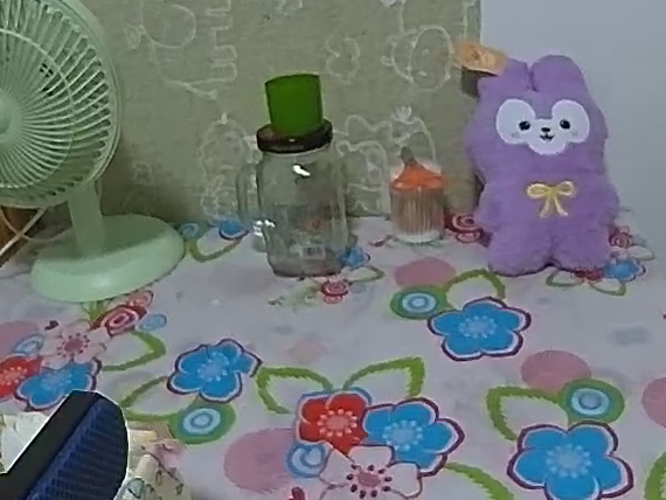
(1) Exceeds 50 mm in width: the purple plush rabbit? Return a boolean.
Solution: True
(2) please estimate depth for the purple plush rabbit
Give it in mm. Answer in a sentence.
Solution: The distance from the camera to the purple plush rabbit comes out to 666 mm.
